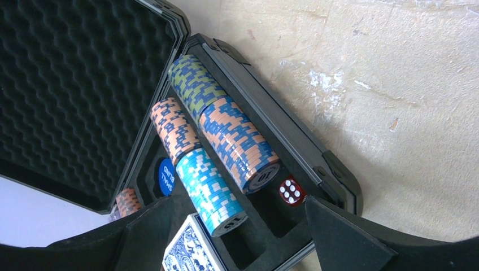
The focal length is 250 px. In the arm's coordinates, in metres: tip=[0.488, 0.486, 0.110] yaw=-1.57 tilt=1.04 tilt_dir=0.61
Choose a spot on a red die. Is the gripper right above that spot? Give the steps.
Red die: pixel (291, 192)
Going straight down, the gripper lands at: (278, 190)
Gap right in the image ~ 0.010 m
Gap up in the image ~ 0.000 m
Image right, in the arm's axes = (cos(yaw), sin(yaw)) = (cos(-1.57), sin(-1.57)) = (0.001, -1.000)
Image up, in the arm's axes = (-sin(yaw), cos(yaw)) = (1.000, 0.001)
Move = gap right * image right + gap up * image up = 0.010 * (0.001, -1.000) + 0.000 * (1.000, 0.001) = (0.000, -0.010) m
Target = tip + move = (0.488, 0.486) + (0.000, -0.010) = (0.488, 0.476) m
Distance to move = sqrt(0.000**2 + (-0.010)**2) = 0.010 m
Lined up (within 0.02 m)? 0.010 < 0.02, so yes
